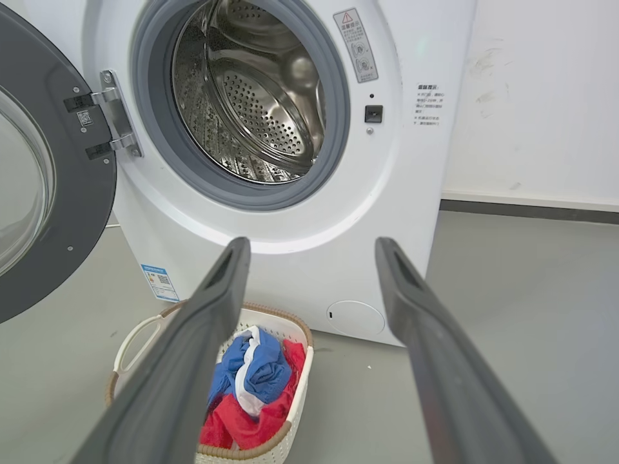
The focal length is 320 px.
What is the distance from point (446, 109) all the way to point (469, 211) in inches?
31.36

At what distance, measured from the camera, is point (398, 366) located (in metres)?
0.640

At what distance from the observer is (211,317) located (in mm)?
81

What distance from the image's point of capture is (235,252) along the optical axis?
0.102 metres

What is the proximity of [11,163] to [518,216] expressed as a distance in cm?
123.8

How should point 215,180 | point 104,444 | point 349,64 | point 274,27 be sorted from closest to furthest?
point 104,444, point 349,64, point 215,180, point 274,27

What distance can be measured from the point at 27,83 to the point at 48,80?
0.086 feet

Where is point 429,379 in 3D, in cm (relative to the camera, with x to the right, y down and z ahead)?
(2.6, 3.2, 6.9)

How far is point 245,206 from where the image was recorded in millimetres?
556

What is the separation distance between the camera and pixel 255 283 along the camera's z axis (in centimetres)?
64.0

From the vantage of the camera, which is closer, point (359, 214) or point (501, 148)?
point (359, 214)

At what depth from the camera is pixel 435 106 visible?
36.7 cm

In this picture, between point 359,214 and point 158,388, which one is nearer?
point 158,388

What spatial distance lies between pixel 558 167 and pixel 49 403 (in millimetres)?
1386

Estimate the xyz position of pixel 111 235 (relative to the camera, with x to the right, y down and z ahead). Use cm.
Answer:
(-69.2, 1.2, 109.6)

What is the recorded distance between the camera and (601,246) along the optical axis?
88.3cm

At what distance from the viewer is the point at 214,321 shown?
0.082 m

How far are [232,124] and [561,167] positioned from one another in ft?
3.130

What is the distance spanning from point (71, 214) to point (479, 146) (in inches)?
39.66

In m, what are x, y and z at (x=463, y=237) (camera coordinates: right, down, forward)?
(0.463, 0.016, 0.968)

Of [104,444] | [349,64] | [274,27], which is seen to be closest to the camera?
[104,444]

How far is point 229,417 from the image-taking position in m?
0.450

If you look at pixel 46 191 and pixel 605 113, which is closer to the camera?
pixel 46 191
